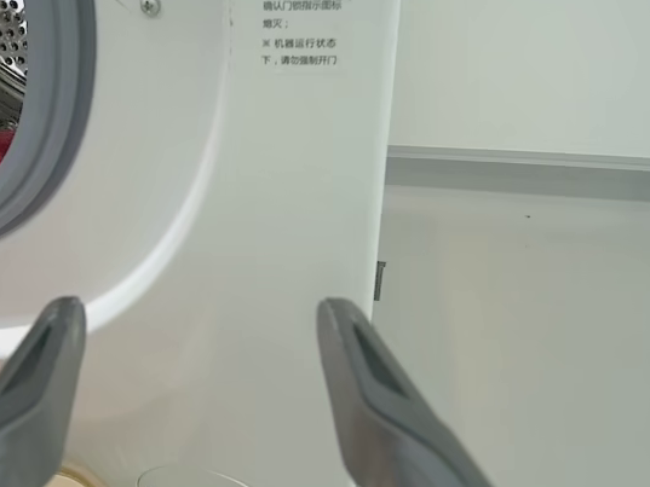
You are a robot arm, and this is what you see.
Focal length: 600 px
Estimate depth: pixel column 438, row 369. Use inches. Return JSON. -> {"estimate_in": 26.6}
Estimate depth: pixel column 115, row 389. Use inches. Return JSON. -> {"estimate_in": 13.9}
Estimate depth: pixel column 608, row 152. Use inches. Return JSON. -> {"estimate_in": 35.7}
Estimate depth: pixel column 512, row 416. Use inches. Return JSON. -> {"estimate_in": 24.9}
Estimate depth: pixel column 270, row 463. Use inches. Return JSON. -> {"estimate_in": 15.0}
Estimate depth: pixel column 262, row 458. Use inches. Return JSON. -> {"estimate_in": 14.9}
